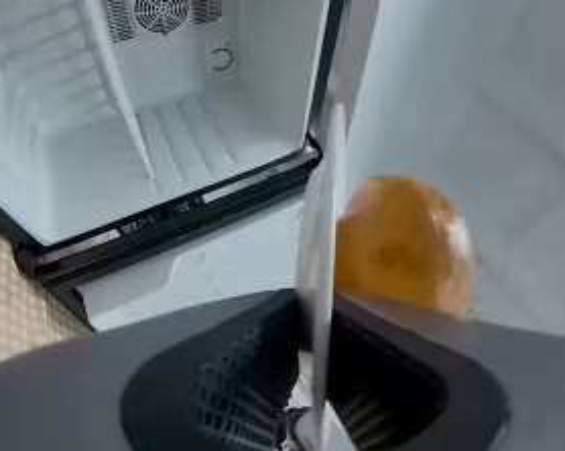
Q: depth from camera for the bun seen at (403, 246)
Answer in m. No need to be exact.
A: I'd say 0.12 metres.
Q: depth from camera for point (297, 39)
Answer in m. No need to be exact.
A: I'd say 0.34 metres.
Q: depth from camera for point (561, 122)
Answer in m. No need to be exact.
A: I'd say 1.31 metres.
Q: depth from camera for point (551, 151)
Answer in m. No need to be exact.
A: I'd say 1.47 metres.
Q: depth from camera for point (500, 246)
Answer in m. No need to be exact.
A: I'd say 2.24 metres.
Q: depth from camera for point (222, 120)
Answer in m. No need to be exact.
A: I'd say 0.49 metres.
